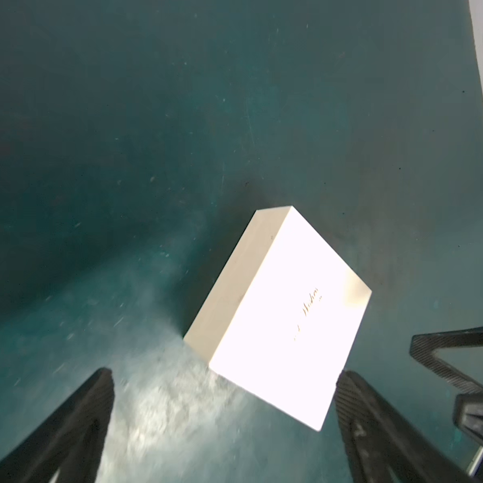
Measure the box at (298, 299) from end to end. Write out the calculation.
Physical span ~ 9.0 cm
Opposite edges: (247, 390), (329, 246)
Span in pixels = sqrt((329 - 247)**2 + (390 - 246)**2) = 166 px
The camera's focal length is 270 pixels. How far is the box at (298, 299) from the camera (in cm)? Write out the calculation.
Distance from the camera = focal length * physical span / span in pixels = 270 * 9.0 / 166 = 14.6 cm
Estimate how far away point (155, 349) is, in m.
0.149
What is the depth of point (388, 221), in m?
0.256
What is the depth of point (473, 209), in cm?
34.2
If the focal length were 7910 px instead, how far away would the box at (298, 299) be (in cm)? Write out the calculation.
Distance from the camera = focal length * physical span / span in pixels = 7910 * 9.0 / 166 = 428.9 cm
